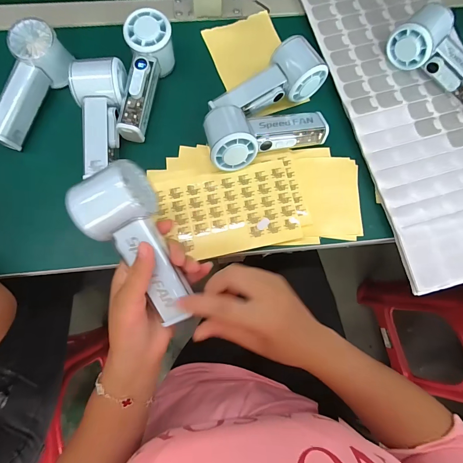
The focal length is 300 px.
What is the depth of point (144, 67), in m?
0.355
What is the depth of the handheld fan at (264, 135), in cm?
36.4
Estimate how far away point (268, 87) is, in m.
0.363
